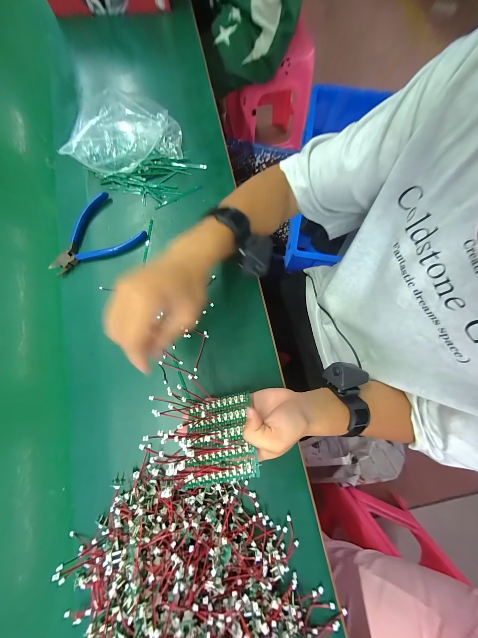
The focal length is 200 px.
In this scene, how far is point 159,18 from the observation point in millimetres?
452

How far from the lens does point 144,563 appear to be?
0.695ft

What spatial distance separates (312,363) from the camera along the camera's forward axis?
473mm

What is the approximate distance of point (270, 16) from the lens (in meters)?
0.721

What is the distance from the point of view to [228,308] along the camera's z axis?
1.027 ft

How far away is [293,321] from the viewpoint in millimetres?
536

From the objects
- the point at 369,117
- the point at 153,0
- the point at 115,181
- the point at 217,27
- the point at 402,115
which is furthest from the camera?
the point at 217,27

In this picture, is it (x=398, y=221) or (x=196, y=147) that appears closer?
(x=398, y=221)

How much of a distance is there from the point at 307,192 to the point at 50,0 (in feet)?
2.307

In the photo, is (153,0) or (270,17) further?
(270,17)

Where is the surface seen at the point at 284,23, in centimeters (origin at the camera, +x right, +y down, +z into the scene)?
(15.8, -101.6, 70.3)

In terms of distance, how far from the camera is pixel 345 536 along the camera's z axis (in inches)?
24.87

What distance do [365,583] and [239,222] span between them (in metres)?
0.700

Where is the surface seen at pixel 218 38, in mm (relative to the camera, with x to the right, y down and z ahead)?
(-66, -919, 669)

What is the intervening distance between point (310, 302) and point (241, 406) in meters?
0.321

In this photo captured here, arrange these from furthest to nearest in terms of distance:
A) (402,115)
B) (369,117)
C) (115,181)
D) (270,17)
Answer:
1. (270,17)
2. (115,181)
3. (369,117)
4. (402,115)

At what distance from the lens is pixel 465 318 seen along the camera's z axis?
0.198 metres

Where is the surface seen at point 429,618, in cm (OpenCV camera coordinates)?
(33.7, 52.9, 36.1)

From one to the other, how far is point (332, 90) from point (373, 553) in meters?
1.365

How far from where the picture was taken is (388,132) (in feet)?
0.696

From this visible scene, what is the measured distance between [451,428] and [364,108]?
113.8 centimetres

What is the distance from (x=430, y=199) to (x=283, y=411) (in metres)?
0.267

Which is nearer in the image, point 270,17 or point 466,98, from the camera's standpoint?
point 466,98
